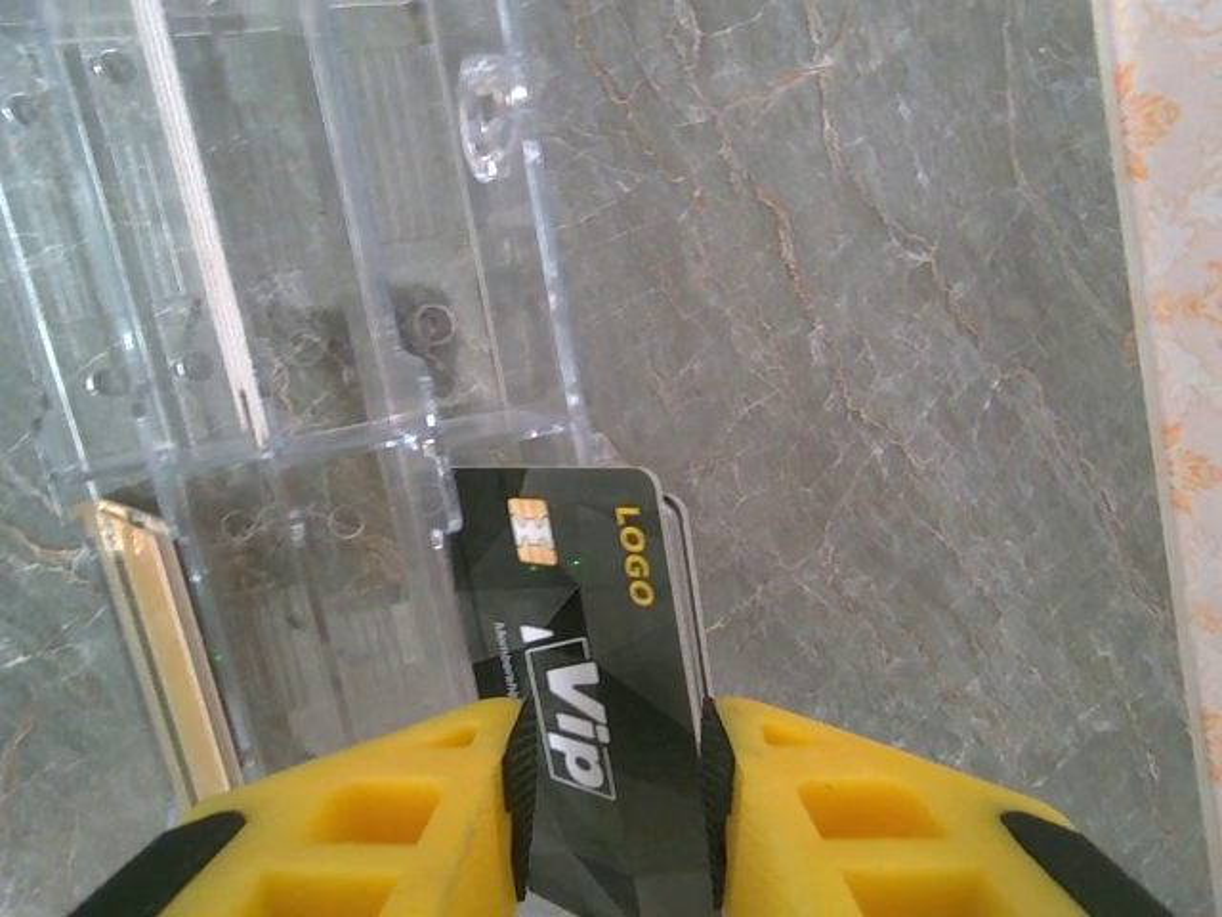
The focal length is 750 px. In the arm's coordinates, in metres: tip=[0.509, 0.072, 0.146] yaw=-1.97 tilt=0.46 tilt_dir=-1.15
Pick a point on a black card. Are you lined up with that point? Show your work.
Black card: pixel (573, 593)
Spot straight below the gripper: (566, 653)
Offset right in the picture ≈ 0.000 m
Offset up in the picture ≈ 0.010 m
Picture right, in the arm's axes = (cos(yaw), sin(yaw)) = (cos(-1.97), sin(-1.97)) = (-0.389, -0.921)
Picture up, in the arm's axes = (-sin(yaw), cos(yaw)) = (0.921, -0.389)
Move = offset right × picture right + offset up × picture up = 0.000 × (-0.389, -0.921) + 0.010 × (0.921, -0.389) = (0.009, -0.004) m
Target = tip + move = (0.509, 0.072) + (0.009, -0.004) = (0.518, 0.068) m
Distance to move = √(0.009² + (-0.004)²) = 0.010 m
Lined up (within 0.02 m)? 0.010 < 0.02, so yes
